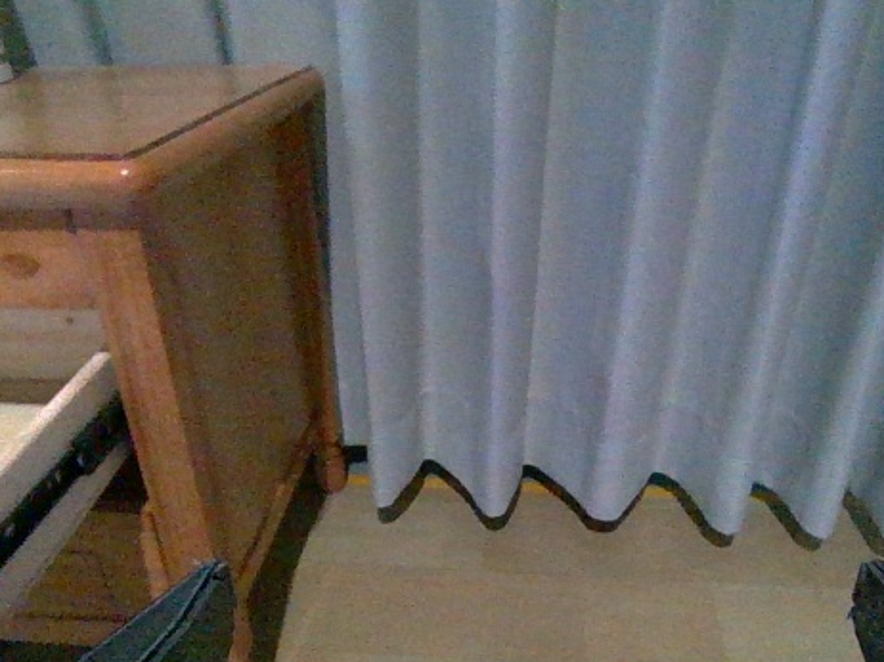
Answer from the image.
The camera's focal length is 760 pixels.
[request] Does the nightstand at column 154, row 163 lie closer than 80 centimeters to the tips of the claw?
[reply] Yes.
